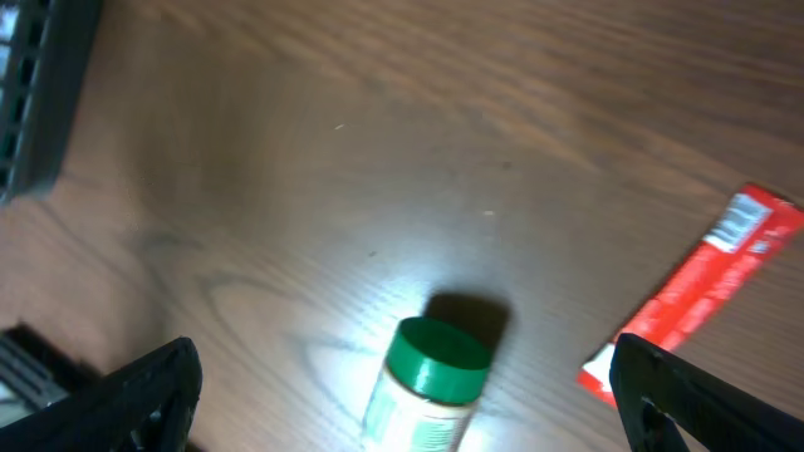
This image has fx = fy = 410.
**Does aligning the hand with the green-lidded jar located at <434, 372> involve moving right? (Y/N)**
Y.

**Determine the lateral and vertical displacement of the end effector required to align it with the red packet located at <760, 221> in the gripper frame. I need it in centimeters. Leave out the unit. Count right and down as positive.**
20.6, 2.3

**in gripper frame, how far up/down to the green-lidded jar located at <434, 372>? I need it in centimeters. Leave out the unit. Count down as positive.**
10.9

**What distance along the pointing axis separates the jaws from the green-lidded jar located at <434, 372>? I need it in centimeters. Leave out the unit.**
11.2

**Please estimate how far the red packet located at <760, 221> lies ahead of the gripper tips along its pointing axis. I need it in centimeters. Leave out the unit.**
14.0

